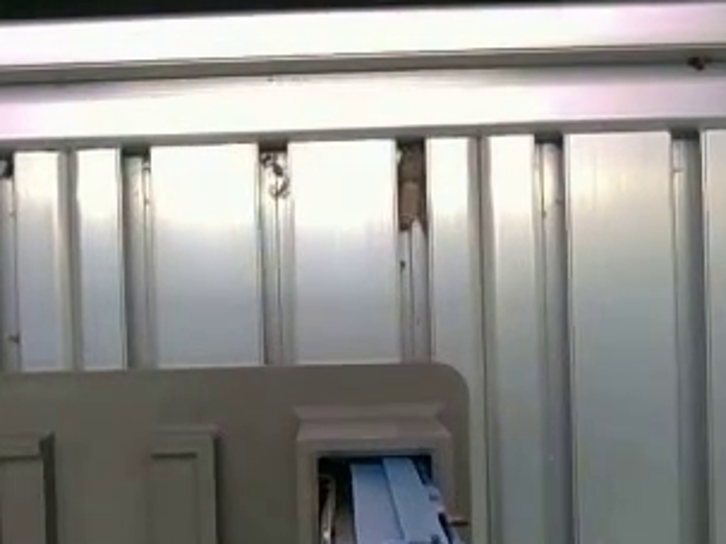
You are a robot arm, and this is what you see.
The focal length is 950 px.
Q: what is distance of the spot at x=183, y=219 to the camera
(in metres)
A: Estimated at 0.277m.
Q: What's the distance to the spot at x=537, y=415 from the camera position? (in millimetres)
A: Maybe 277mm.
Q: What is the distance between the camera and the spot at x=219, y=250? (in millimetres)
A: Roughly 276mm from the viewpoint.
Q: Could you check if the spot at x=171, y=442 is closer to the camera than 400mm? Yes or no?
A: Yes.
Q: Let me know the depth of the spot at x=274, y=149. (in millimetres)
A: That's 283mm.
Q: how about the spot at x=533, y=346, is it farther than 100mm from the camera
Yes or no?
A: Yes.
